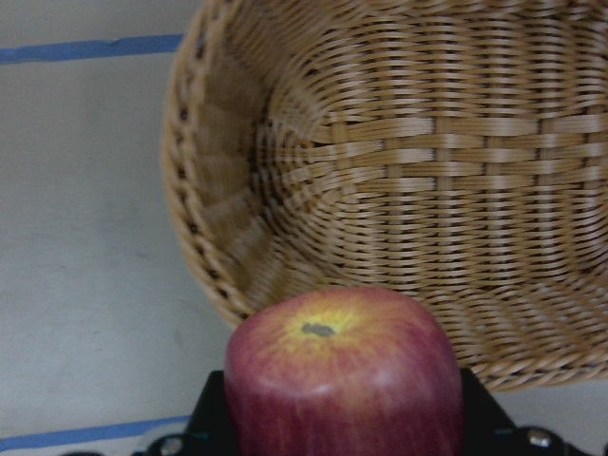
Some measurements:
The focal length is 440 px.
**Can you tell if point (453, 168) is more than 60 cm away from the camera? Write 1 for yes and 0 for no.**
0

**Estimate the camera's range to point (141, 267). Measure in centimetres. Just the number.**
27

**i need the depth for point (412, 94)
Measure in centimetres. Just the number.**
26

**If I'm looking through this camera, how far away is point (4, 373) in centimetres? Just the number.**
27

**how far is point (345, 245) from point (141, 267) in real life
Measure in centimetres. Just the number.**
13

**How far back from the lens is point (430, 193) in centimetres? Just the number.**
27

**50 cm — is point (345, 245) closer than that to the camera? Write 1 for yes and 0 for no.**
1

